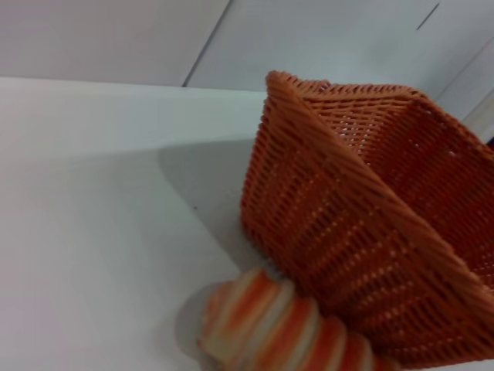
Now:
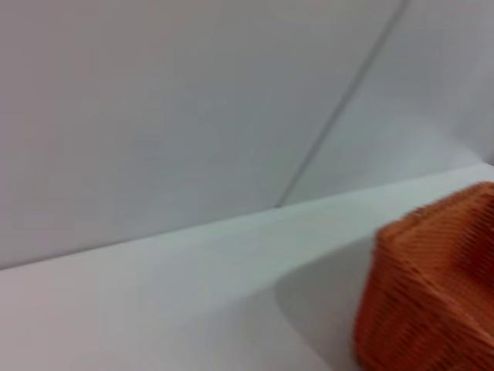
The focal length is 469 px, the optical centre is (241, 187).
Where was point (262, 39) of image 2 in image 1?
out of view
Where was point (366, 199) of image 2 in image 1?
hidden
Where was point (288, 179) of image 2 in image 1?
[193, 52]
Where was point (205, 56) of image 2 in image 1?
out of view
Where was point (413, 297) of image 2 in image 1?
[300, 136]
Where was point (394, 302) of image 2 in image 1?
[281, 148]
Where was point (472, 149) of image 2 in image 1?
[398, 82]
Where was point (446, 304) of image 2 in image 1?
[334, 139]
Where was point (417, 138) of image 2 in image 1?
[341, 46]
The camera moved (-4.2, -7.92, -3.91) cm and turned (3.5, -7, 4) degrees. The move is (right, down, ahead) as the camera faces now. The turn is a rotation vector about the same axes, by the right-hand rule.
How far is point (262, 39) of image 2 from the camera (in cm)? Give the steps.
Match in image 1: out of view, so can't triangulate
Depth by eye ≈ 29.2 cm
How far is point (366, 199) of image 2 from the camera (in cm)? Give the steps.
Match in image 1: hidden, so can't triangulate
Depth by eye ≈ 56.0 cm
